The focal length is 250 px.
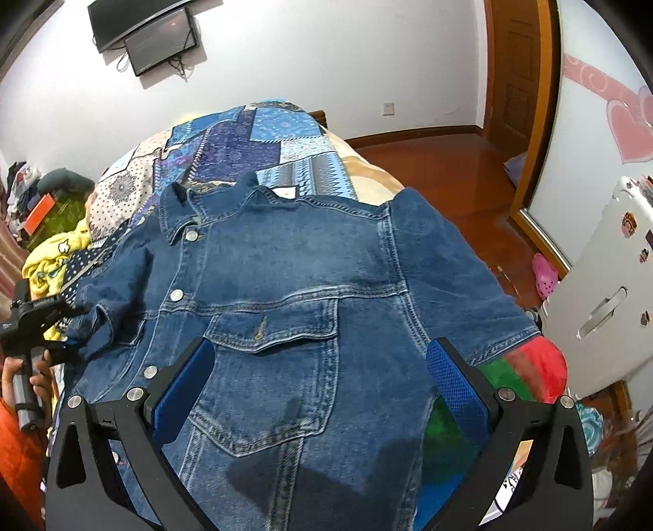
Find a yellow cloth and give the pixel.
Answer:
(53, 253)

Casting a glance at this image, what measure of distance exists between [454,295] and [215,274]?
0.26 metres

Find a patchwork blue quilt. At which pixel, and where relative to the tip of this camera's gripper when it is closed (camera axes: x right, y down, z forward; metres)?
(244, 139), offset (-0.191, -0.374, 0.437)

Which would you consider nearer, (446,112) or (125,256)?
(125,256)

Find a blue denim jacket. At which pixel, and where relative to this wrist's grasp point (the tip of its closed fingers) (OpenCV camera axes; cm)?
[294, 286], offset (-2.5, -2.1, 11.6)

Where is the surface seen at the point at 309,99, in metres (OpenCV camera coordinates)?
(-0.054, -1.020, 1.253)

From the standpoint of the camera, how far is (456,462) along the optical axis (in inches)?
4.72

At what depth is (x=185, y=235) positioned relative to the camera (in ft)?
1.05

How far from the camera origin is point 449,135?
154.6cm

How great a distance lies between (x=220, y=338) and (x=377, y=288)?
15.3 centimetres

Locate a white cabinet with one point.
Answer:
(604, 286)

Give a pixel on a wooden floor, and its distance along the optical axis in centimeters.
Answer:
(448,163), 130.5 centimeters

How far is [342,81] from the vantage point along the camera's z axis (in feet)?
3.92

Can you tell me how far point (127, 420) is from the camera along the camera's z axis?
0.05 metres

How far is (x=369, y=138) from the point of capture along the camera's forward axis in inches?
60.08

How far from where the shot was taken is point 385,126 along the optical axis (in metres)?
1.48

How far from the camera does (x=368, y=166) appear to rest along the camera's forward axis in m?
0.39

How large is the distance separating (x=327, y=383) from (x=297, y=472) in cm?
7.2

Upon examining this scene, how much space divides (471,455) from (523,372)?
86mm

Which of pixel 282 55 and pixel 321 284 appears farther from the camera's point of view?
pixel 282 55

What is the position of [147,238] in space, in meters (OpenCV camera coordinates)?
(-0.272, -0.051, 0.334)
